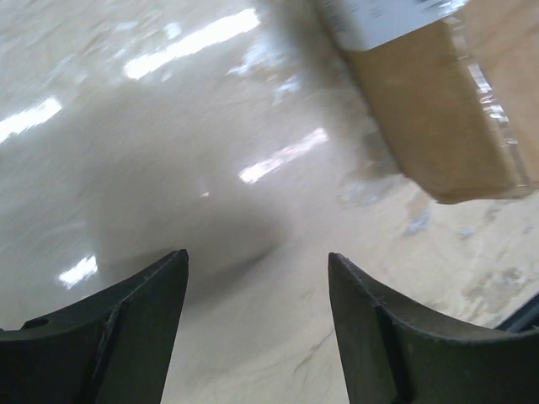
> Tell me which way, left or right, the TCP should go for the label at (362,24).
For the label at (362,24), it's right.
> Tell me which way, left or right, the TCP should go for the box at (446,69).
For the box at (446,69), it's right.
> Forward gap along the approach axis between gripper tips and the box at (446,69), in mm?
The box at (446,69): 29 mm.
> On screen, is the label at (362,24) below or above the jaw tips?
The label at (362,24) appears above the jaw tips in the picture.
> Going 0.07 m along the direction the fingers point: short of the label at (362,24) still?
nope
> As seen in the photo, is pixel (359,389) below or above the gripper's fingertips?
In the photo, pixel (359,389) is below the gripper's fingertips.
